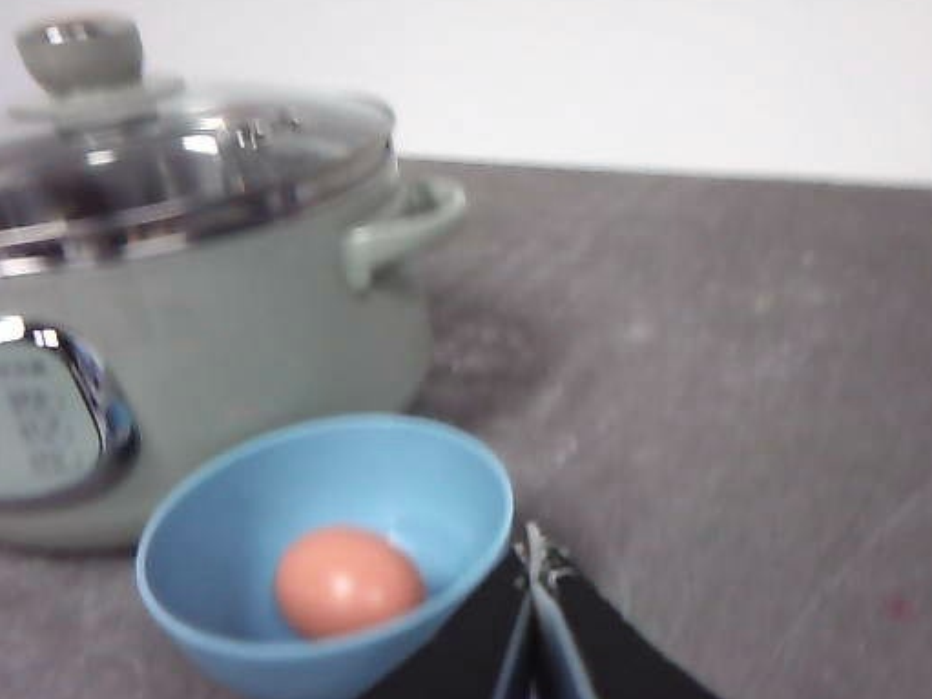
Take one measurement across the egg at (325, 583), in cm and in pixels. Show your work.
Physical span ≈ 4.5 cm
Opposite edges: (278, 599), (406, 557)
Span in the image = √((406 − 278)² + (599 − 557)²) = 135 px
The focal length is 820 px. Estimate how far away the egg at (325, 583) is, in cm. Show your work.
Depth = focal length × physical span ÷ span in the image = 820 × 4.5 ÷ 135 = 27.3 cm
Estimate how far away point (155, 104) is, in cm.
34.8
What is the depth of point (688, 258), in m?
0.585
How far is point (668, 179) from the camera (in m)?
0.748
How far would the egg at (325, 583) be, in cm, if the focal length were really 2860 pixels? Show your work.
Depth = focal length × physical span ÷ span in the image = 2860 × 4.5 ÷ 135 = 95.3 cm
